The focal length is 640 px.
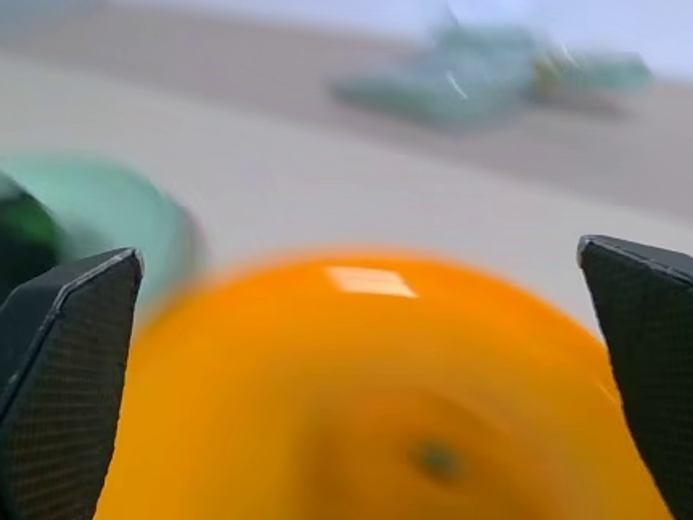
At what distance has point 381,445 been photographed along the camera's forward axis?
21.9cm

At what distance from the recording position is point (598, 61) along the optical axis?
1.495ft

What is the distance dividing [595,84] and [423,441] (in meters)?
0.329

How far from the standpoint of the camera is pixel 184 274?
0.287 m

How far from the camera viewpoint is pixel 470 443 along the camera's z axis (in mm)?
217

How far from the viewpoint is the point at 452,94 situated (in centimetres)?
43.5

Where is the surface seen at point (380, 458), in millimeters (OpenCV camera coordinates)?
(11, 65, 215)

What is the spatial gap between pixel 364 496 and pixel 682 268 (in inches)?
5.76

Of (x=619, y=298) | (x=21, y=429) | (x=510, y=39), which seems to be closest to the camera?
(x=21, y=429)

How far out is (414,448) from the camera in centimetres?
21.7

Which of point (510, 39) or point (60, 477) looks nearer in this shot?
point (60, 477)

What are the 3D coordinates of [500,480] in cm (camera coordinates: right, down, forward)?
(4.8, 6.9, 20.5)

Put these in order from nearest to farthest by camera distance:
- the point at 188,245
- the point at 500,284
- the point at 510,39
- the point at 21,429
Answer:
the point at 21,429 → the point at 500,284 → the point at 188,245 → the point at 510,39

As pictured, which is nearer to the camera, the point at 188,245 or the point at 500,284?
the point at 500,284

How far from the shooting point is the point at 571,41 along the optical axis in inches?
18.30

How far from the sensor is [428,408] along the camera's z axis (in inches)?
9.04

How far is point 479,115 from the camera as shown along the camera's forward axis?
423mm

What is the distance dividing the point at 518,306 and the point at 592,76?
0.881ft

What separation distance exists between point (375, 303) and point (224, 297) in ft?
0.208

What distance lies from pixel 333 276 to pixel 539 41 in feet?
0.990

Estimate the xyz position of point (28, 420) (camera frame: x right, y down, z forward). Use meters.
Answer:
(-0.032, 0.016, 0.061)

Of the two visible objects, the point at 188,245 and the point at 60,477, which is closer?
the point at 60,477
